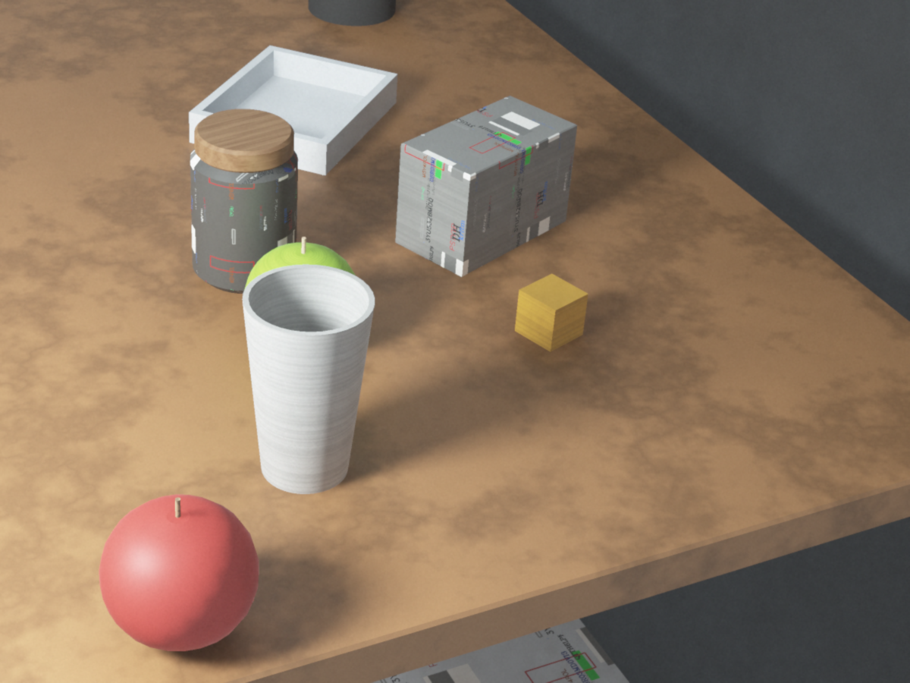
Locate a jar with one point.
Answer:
(241, 193)

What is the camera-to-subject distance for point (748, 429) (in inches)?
38.99

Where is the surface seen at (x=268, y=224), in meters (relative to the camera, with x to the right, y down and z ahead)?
(-0.116, -0.073, 1.045)

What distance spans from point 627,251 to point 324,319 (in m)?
0.311

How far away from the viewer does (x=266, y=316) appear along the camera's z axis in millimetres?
897

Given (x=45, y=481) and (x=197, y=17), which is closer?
(x=45, y=481)

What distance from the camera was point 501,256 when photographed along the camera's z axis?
3.726 feet

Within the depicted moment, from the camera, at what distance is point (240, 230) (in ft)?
3.419

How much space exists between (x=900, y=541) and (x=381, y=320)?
18.81 inches

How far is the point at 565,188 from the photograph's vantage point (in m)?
1.162

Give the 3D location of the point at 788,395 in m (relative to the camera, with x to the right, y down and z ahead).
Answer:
(0.202, 0.033, 1.022)

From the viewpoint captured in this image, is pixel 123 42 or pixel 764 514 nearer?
pixel 764 514

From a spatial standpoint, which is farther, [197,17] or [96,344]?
[197,17]

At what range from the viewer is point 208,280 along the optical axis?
3.511 feet

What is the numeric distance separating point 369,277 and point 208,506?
0.335m

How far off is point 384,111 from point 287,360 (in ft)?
1.593

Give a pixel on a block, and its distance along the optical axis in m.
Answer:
(550,312), 1.031 m

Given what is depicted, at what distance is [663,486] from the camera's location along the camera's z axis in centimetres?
94.0

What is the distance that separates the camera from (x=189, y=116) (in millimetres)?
1230
